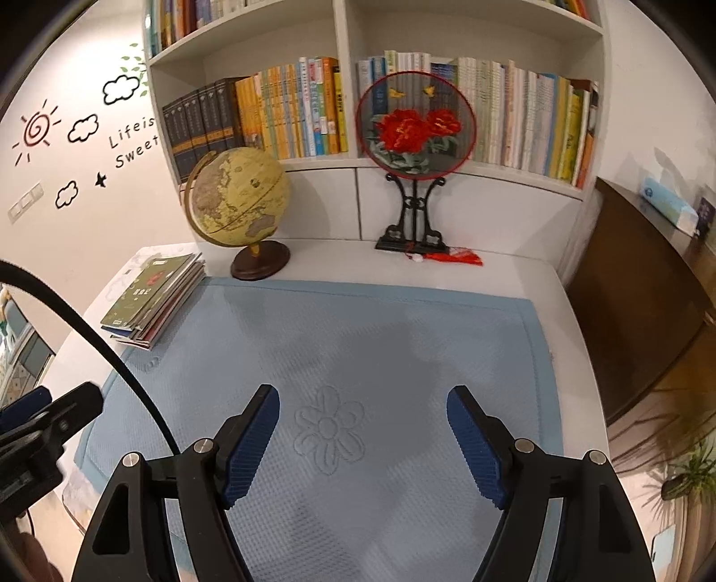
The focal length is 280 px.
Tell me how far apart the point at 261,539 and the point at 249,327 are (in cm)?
32.0

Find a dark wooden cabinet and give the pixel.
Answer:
(649,291)

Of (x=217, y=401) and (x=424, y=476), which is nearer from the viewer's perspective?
(x=424, y=476)

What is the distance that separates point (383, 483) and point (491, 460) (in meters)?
0.237

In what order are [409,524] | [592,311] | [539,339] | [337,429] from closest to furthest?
1. [409,524]
2. [337,429]
3. [539,339]
4. [592,311]

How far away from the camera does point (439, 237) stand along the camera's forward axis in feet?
1.726

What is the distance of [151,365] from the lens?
0.382 metres

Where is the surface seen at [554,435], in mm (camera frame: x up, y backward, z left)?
(-152, -264, -247)

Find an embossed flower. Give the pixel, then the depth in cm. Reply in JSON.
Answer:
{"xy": [329, 430], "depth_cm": 30.7}

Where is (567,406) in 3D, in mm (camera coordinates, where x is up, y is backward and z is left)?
(-127, -294, -291)

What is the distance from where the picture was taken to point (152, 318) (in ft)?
1.312

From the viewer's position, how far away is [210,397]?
13.46 inches

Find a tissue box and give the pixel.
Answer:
(669,206)

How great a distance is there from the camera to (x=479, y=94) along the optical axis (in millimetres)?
352

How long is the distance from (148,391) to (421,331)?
45.6 cm

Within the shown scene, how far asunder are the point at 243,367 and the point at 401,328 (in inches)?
9.49

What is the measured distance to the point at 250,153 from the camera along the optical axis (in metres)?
0.386

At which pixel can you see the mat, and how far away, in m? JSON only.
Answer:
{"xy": [358, 336], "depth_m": 0.404}

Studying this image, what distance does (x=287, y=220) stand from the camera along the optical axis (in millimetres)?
600

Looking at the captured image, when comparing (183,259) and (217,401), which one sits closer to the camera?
(217,401)

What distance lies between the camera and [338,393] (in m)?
0.341
